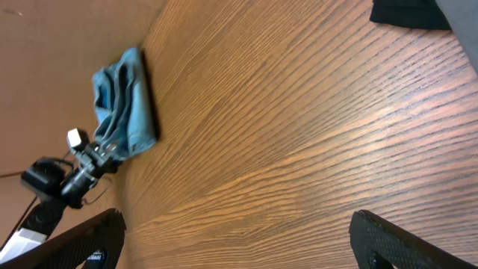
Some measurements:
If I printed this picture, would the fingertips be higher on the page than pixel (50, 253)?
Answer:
Yes
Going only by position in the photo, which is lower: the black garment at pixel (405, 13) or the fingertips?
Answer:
The fingertips
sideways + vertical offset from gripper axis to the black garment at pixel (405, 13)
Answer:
Right by 5.2 in, up by 3.1 in
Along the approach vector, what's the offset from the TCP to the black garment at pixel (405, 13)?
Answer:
5.5 in
